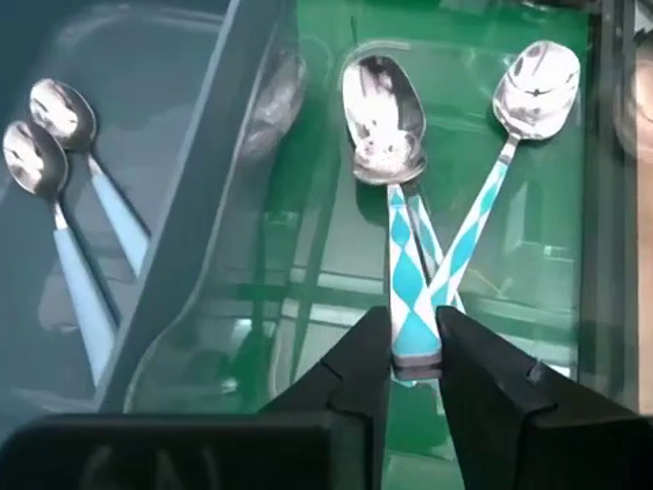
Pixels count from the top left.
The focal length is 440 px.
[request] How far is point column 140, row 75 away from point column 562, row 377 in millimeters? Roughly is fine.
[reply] 278 millimetres
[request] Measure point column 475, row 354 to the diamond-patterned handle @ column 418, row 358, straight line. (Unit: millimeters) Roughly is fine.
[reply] 17 millimetres
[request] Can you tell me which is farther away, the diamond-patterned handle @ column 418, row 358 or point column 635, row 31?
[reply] point column 635, row 31
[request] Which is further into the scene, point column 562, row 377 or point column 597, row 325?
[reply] point column 597, row 325
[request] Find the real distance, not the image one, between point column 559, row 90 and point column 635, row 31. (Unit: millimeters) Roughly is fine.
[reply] 60 millimetres
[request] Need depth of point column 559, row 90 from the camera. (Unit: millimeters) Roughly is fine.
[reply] 219 millimetres
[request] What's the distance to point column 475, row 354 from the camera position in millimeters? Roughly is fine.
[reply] 75 millimetres
